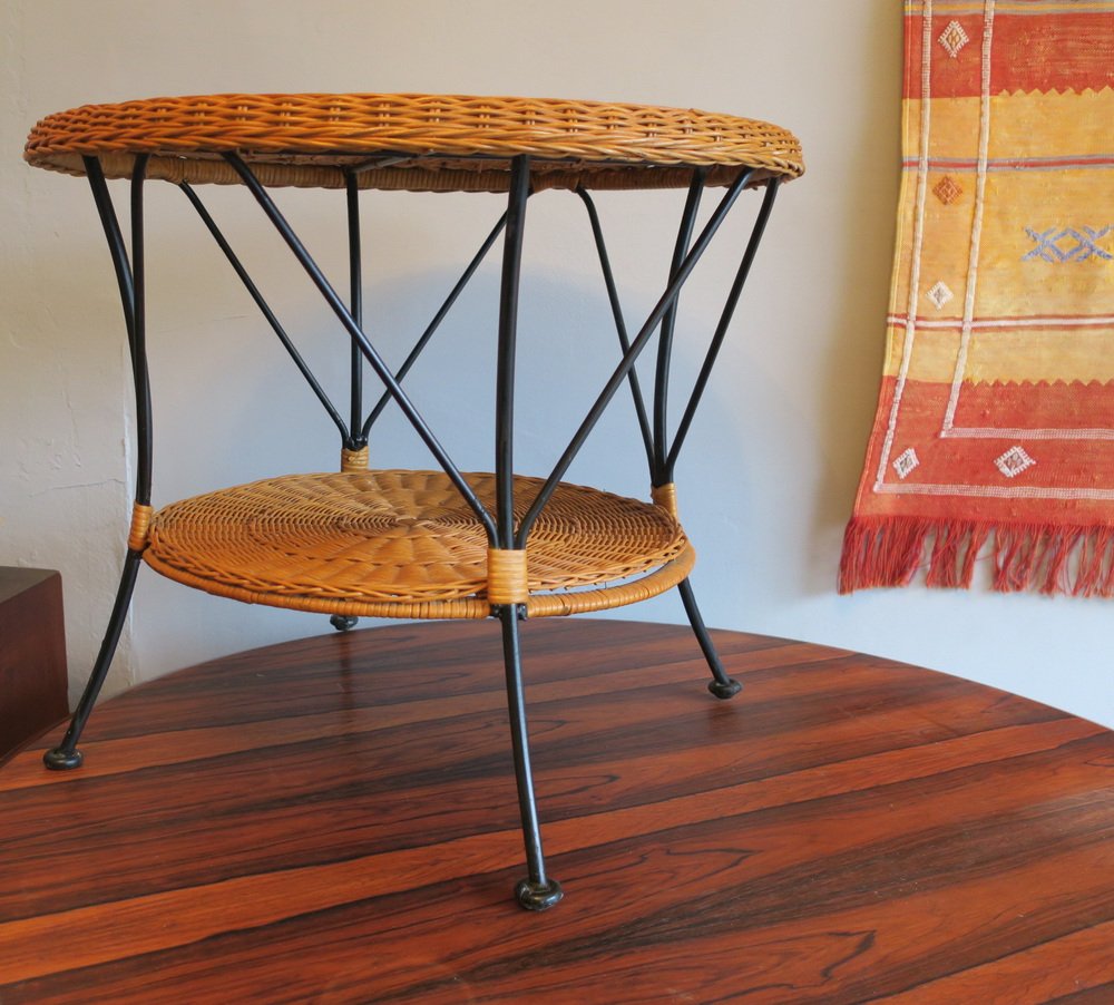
From the lens, the spiral woven shelf center @ (411,547) is about 115 centimetres away.
Measured end to end, the spiral woven shelf center @ (411,547) is approximately 36 centimetres.
The real width of the black iron leg @ (524,776) is roughly 1 centimetre.
